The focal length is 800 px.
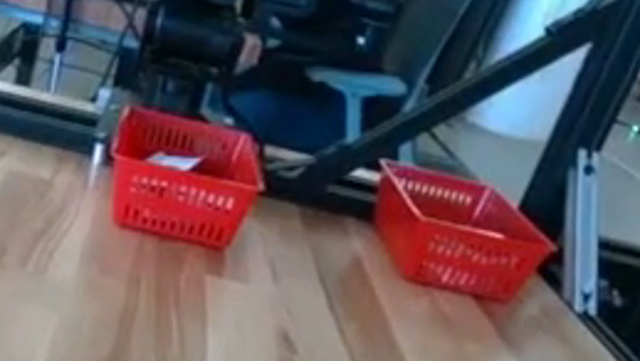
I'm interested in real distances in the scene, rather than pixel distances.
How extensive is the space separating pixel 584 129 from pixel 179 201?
38.3 cm

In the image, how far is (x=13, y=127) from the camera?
71.2cm

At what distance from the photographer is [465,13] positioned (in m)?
1.93

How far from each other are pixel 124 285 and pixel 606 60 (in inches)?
18.68

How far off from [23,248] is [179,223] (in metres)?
0.12

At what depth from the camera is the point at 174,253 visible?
569 millimetres

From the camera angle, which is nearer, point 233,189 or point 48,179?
point 233,189

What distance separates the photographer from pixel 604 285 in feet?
2.77

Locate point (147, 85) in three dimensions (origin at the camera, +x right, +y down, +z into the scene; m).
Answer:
(-0.157, -0.087, 0.728)

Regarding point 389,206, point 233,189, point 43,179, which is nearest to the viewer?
point 233,189

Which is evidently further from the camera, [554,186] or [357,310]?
[554,186]

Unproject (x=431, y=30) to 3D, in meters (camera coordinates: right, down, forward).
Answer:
(0.236, -0.330, 1.971)

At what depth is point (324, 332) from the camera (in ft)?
1.73

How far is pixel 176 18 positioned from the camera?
688mm

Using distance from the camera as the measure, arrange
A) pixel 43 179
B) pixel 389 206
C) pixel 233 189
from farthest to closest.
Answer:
pixel 389 206, pixel 43 179, pixel 233 189

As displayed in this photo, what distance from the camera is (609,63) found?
2.499 ft

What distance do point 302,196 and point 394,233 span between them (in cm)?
10.5

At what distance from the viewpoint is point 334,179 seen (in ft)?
2.57

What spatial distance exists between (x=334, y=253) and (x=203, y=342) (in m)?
0.22

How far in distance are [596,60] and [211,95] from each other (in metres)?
0.33

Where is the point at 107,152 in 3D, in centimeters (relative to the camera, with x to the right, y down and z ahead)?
(-19.3, -2.7, 72.0)

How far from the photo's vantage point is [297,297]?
0.56 metres
